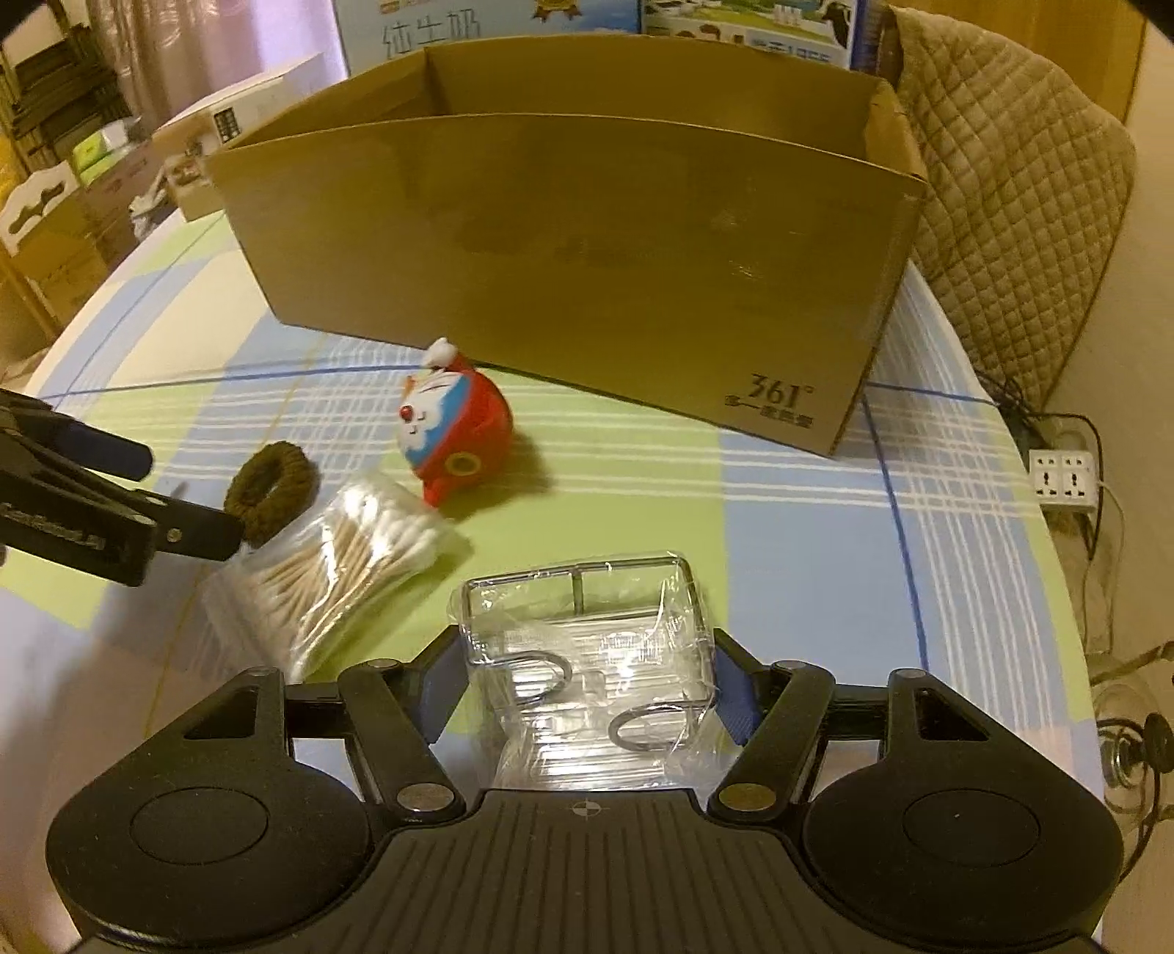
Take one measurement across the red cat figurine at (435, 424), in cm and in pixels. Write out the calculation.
Real size ≈ 4.2 cm
Opposite edges: (398, 444), (499, 390)
Size in pixels = √((499 − 398)² + (444 − 390)²) = 115 px
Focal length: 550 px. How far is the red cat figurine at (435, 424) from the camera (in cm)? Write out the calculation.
Depth = focal length × real size / size in pixels = 550 × 4.2 / 115 = 20.1 cm
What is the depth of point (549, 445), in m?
0.23
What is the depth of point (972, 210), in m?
0.46
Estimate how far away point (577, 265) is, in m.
0.19
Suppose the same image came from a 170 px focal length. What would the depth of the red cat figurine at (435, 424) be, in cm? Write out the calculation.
Depth = focal length × real size / size in pixels = 170 × 4.2 / 115 = 6.2 cm
